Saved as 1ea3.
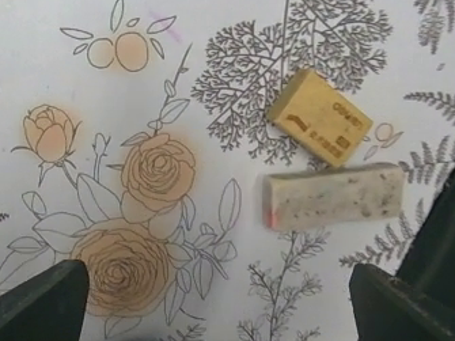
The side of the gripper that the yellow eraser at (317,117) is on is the right.
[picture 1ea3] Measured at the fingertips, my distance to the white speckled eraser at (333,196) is 7.0 centimetres.
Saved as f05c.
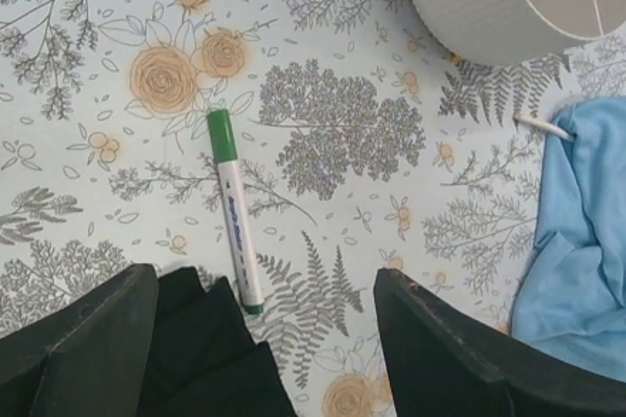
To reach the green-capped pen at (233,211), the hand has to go left.
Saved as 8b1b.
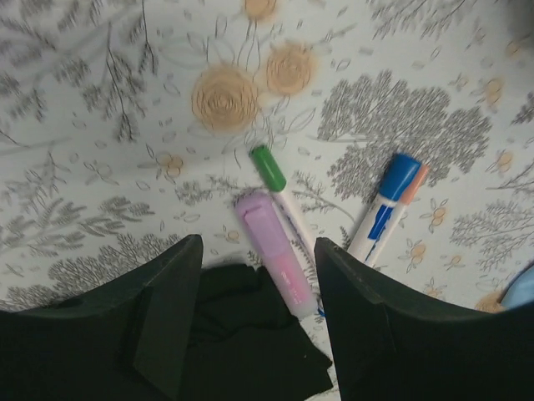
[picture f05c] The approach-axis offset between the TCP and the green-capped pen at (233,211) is 12.8 centimetres.
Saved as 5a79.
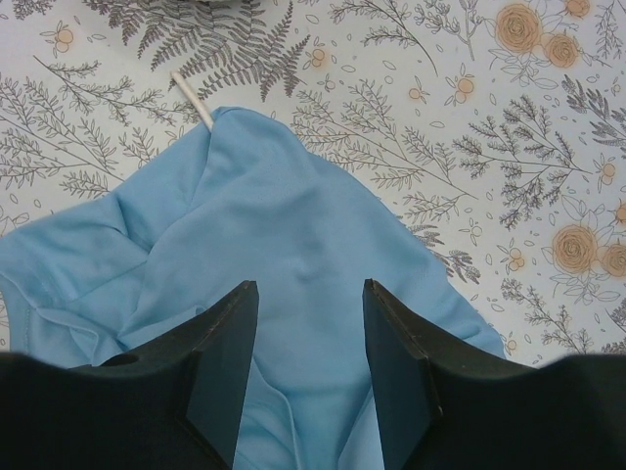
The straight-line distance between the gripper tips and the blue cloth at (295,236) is 11.8 centimetres.
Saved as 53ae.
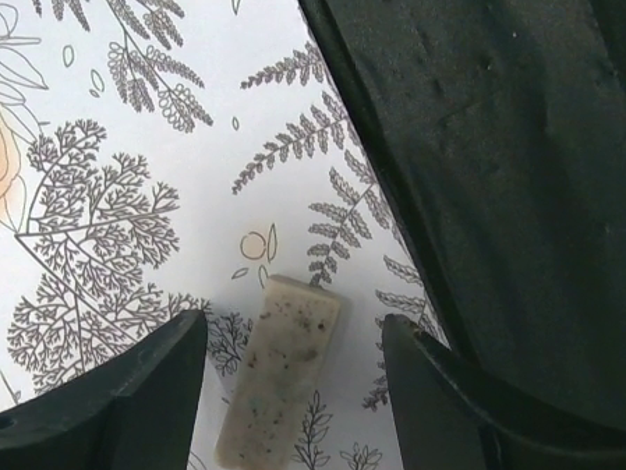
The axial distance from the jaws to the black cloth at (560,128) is 3.7 centimetres.
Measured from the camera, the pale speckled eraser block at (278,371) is 14.4 centimetres away.
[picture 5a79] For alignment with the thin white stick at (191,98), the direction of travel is left.
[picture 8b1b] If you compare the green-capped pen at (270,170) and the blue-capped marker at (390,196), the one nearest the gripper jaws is the green-capped pen.
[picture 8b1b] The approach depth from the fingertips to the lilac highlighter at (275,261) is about 3.6 centimetres.
